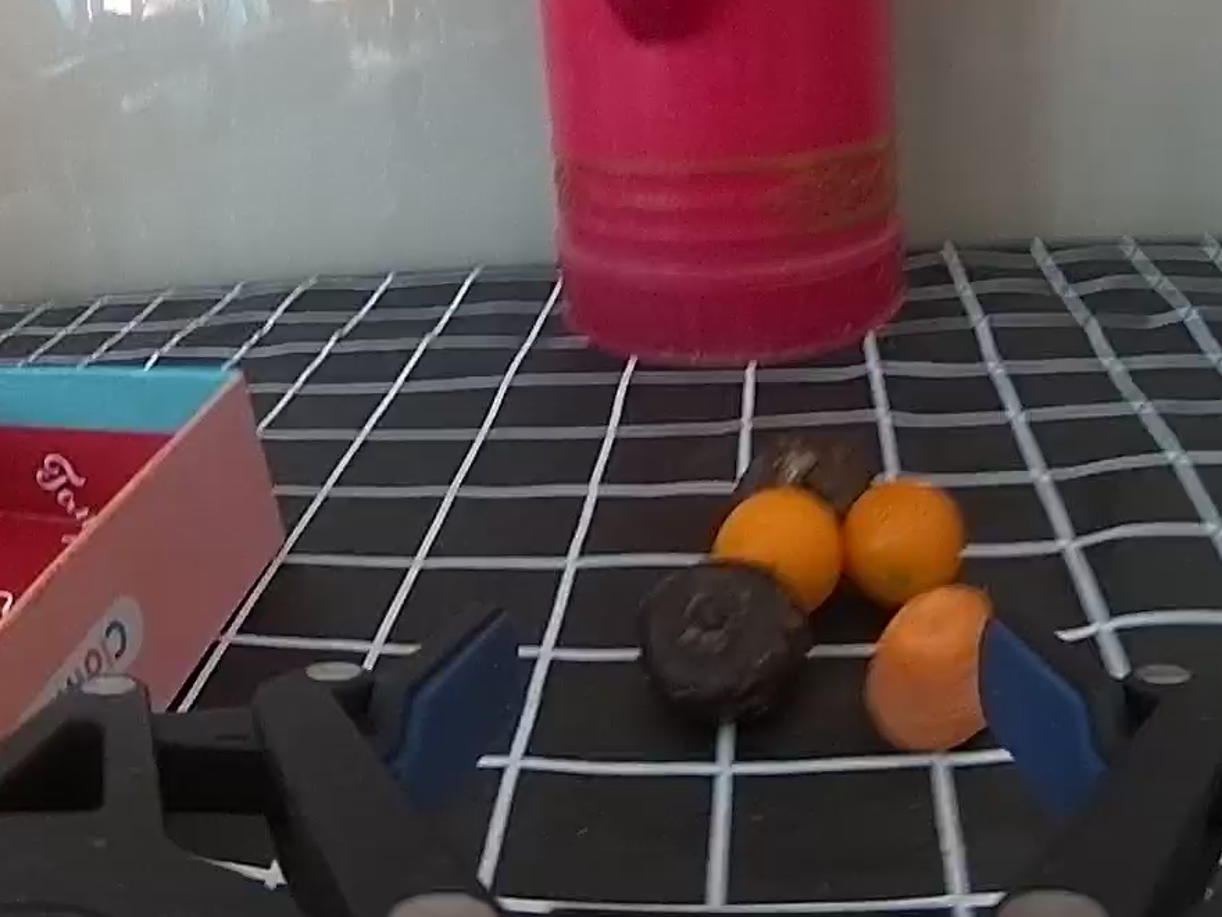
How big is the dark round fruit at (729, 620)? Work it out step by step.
Real size ≈ 3.5 cm
Opposite edges: (677, 708), (760, 570)
Apparent size = √((760 - 677)² + (708 - 570)²) = 161 px
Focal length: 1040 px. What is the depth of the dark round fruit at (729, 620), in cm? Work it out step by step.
Depth = focal length × real size / apparent size = 1040 × 3.5 / 161 = 22.6 cm
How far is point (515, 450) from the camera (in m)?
0.333
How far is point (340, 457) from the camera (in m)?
0.334
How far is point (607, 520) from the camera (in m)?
0.296
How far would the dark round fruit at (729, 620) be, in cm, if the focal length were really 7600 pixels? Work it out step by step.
Depth = focal length × real size / apparent size = 7600 × 3.5 / 161 = 165.2 cm
